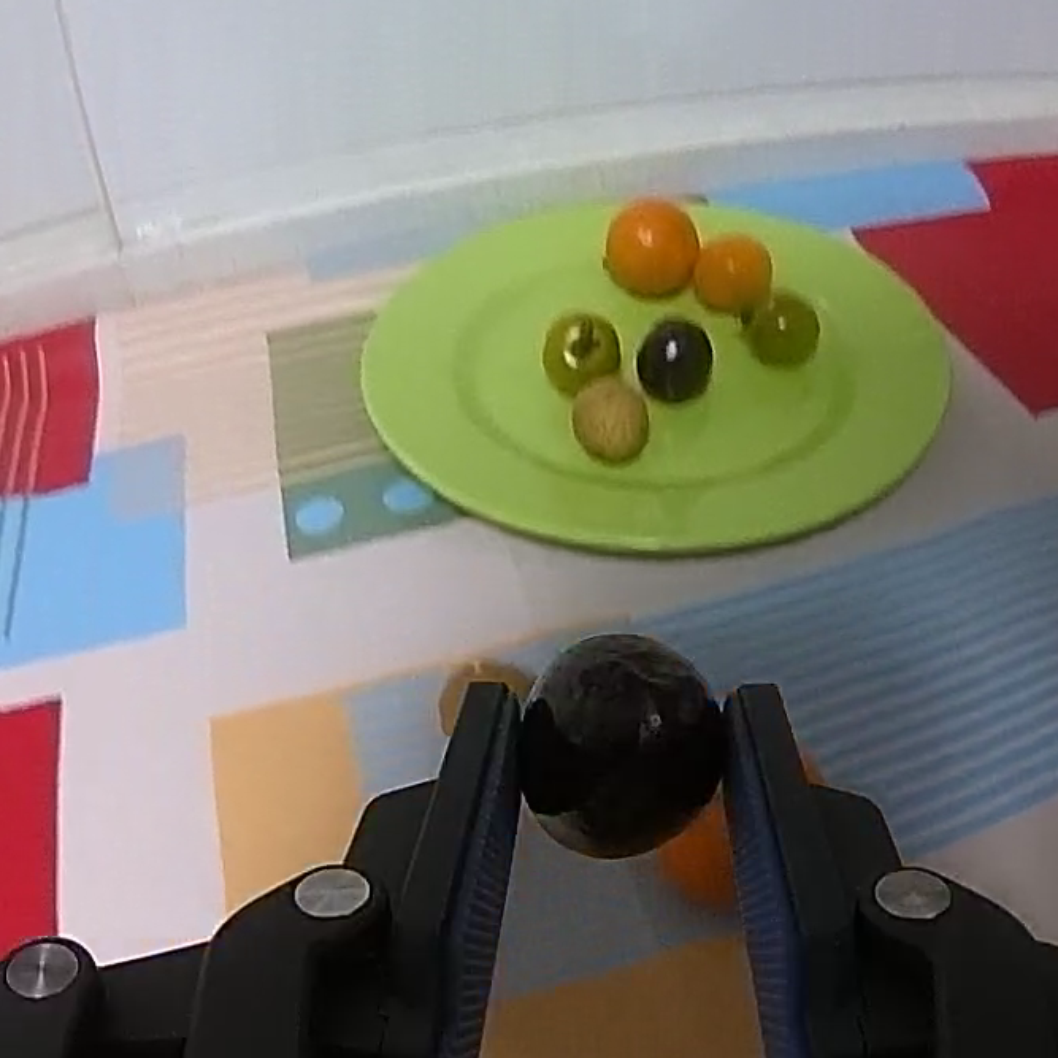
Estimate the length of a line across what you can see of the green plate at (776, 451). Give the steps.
Physical size ≈ 21.3 cm
Edges: (362, 374), (947, 384)
Apparent size = sqrt((947 - 362)^2 + (384 - 374)^2) = 585 px
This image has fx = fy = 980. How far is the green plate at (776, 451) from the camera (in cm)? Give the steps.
Depth = focal length * physical size / apparent size = 980 * 21.3 / 585 = 35.7 cm
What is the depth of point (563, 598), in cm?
29.1
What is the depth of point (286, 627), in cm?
28.2
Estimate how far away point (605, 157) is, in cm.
43.5
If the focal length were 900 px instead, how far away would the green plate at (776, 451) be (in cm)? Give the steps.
Depth = focal length * physical size / apparent size = 900 * 21.3 / 585 = 32.8 cm
